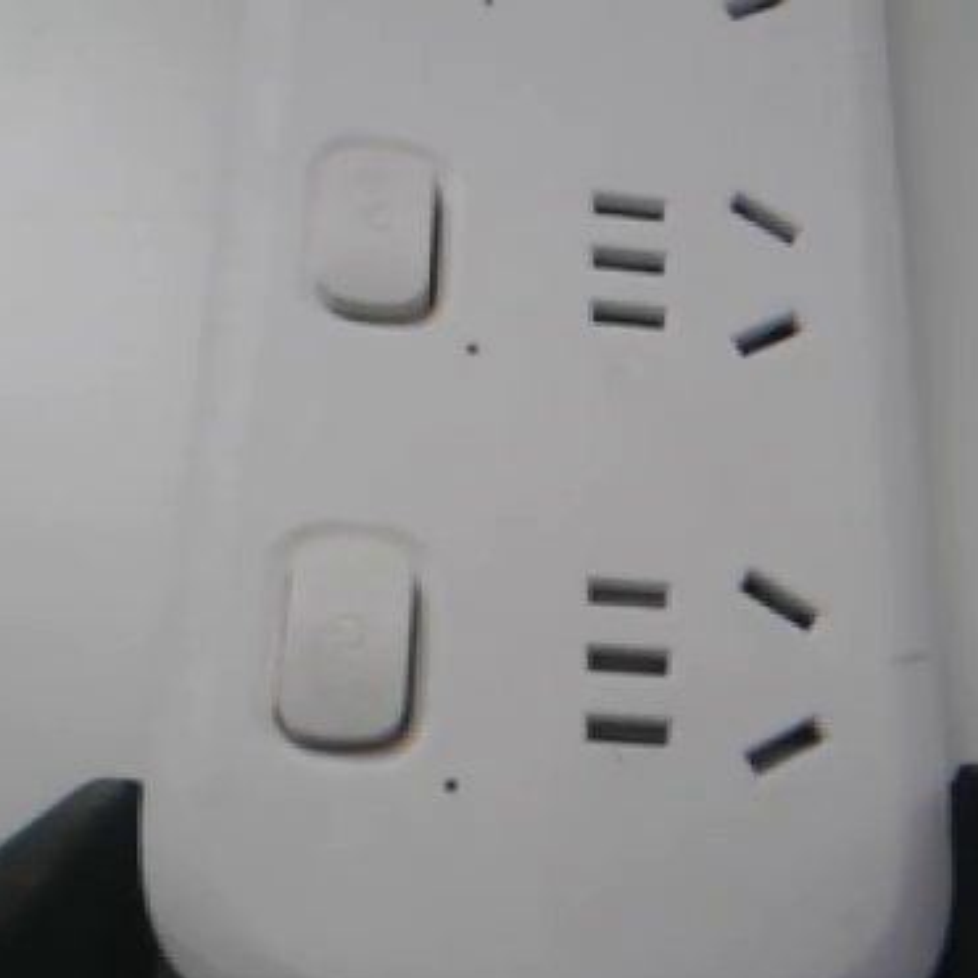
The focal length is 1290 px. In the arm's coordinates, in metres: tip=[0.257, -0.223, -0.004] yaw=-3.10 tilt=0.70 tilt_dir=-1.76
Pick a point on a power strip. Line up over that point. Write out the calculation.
Power strip: at (552, 744)
Spot straight below the gripper: (551, 919)
Error right in the image ≈ -0.002 m
Error up in the image ≈ 0.014 m
Image right, in the arm's axes = (cos(yaw), sin(yaw)) = (cos(-3.10), sin(-3.10)) = (-0.999, -0.042)
Image up, in the arm's axes = (-sin(yaw), cos(yaw)) = (0.042, -0.999)
Move = error right * image right + error up * image up = -0.002 * (-0.999, -0.042) + 0.014 * (0.042, -0.999) = (0.003, -0.014) m
New position = tip + move = (0.257, -0.223) + (0.003, -0.014) = (0.260, -0.237) m
Length of the move = sqrt(0.003^2 + (-0.014)^2) = 0.014 m
Lined up before the move (within 0.02 m)? 0.014 < 0.02, so yes
